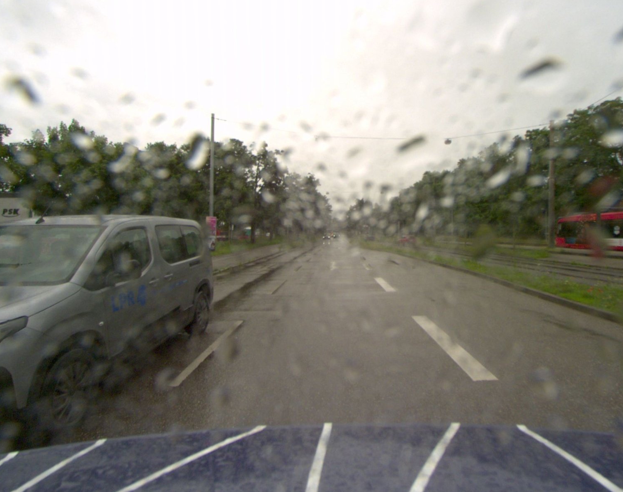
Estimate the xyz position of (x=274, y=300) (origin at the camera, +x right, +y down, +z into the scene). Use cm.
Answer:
(-91, 136, 957)

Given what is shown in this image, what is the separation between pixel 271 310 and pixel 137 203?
10501 mm

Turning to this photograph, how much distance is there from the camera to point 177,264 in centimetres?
524

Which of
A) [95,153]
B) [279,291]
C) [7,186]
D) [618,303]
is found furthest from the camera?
[7,186]

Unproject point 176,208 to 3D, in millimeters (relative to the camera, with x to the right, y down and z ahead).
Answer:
(-12204, -3447, 34824)

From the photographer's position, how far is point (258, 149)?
45.6m

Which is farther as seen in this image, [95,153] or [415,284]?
[95,153]

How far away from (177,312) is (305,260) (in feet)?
59.4

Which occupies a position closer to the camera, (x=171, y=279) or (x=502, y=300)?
(x=171, y=279)

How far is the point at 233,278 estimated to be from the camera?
14.9 meters

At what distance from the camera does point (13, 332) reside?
2.73m

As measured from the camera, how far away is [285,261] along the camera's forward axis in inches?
923

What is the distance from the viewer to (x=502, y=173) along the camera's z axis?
2617 inches

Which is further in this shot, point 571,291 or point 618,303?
point 571,291

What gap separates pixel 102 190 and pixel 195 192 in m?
22.4

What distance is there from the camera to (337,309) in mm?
8120

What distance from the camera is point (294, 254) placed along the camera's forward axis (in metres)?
29.4

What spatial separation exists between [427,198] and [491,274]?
116 ft

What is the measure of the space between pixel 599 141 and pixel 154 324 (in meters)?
63.1

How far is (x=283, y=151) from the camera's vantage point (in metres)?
46.6

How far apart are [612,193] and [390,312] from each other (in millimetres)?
46941

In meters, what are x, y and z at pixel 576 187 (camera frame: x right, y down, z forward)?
(37.28, -8.24, 51.03)

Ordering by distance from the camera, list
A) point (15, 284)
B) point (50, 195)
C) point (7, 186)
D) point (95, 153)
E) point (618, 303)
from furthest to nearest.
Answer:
1. point (50, 195)
2. point (7, 186)
3. point (95, 153)
4. point (618, 303)
5. point (15, 284)
